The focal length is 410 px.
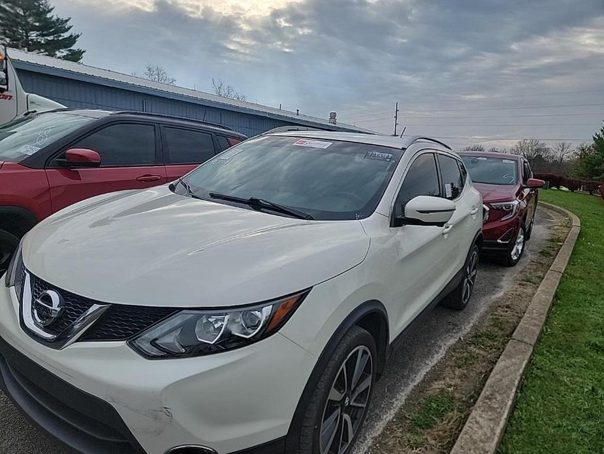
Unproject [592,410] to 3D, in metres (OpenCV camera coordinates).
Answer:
(2.00, 1.26, 2.80)

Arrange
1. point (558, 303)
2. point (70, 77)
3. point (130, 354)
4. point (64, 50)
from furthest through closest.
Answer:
1. point (64, 50)
2. point (70, 77)
3. point (558, 303)
4. point (130, 354)

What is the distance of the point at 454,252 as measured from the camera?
12.1 feet

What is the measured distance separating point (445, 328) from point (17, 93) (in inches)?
297

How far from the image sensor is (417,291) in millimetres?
2908

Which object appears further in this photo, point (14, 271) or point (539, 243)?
point (539, 243)

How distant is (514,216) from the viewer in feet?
19.9

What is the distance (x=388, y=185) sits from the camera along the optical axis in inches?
105

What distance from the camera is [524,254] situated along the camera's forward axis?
7355mm

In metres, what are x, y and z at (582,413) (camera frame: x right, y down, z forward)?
(1.91, 1.26, 2.76)

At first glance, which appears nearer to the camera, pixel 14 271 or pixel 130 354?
pixel 130 354

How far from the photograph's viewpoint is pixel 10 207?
10.7ft

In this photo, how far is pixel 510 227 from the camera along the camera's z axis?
236 inches

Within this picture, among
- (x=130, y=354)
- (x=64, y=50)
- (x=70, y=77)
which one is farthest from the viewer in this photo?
(x=64, y=50)

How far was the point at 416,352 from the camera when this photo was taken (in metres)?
3.54

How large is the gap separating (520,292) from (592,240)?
4.51m

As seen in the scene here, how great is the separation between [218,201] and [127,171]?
216 centimetres

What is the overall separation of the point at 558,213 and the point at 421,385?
478 inches

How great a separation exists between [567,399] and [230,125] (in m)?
15.0

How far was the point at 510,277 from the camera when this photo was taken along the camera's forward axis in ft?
19.5

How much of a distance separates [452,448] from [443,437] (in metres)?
0.16

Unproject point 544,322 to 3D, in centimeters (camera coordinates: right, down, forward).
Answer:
(246, 96, 412)

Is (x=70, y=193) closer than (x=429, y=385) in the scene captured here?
No
